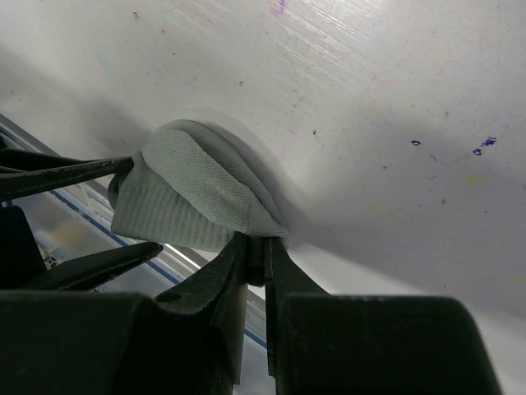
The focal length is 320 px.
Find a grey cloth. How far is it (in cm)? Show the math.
Pixel: (189, 193)
Edges: (192, 247), (211, 130)
Size in pixels = √((211 − 192)² + (247 − 130)²) = 119 px
Physical size ≈ 5.3 cm
Distance = focal length × physical size / size in pixels = 320 × 5.3 / 119 = 14.3 cm
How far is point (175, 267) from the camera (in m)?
0.287
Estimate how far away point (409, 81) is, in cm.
7.9
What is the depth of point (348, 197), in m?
0.118
